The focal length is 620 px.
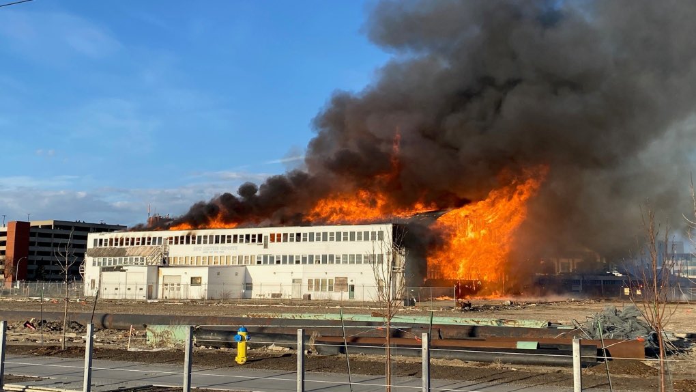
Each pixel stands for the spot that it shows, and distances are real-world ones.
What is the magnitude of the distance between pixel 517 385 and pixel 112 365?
10.6m

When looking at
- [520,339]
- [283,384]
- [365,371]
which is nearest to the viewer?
[283,384]

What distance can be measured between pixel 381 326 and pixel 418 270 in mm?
44306

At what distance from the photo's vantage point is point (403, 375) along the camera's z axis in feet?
49.3

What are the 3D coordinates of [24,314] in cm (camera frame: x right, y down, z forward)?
(-1647, 602, 3128)

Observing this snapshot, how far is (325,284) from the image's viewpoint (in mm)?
63719

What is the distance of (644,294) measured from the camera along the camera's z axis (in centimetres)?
1308

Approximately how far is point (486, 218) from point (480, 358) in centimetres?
5538

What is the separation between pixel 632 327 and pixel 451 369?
22.7 feet

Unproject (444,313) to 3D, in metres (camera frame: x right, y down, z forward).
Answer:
(6.46, 7.88, 41.16)

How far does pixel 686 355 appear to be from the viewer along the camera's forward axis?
18844mm

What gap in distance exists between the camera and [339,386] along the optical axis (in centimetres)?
1341

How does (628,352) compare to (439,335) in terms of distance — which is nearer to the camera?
(628,352)

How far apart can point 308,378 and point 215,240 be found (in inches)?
2355

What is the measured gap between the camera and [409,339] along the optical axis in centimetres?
1881

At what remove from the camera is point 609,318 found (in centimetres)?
1986

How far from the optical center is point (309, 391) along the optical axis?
505 inches

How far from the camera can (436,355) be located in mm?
17172

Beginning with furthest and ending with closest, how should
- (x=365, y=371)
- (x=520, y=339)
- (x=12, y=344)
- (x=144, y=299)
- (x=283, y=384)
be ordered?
(x=144, y=299), (x=12, y=344), (x=520, y=339), (x=365, y=371), (x=283, y=384)

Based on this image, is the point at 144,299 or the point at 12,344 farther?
the point at 144,299

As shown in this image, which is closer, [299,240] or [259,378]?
[259,378]

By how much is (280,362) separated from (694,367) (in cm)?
1146

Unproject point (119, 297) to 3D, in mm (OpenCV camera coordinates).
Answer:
(-25449, 11264, 68375)
